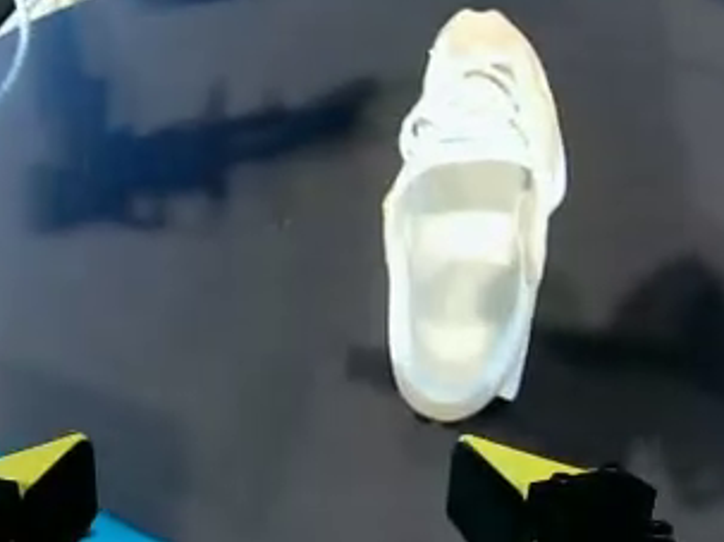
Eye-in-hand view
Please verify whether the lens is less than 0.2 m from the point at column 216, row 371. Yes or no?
no
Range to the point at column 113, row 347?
approximately 0.470 m
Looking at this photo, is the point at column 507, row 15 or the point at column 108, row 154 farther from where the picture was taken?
the point at column 108, row 154
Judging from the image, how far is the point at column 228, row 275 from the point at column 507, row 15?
approximately 0.336 m
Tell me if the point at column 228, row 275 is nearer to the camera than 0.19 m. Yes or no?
no
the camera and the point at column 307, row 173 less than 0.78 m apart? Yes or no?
yes
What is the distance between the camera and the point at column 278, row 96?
approximately 0.437 m
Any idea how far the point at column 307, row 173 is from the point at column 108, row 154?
approximately 0.245 m
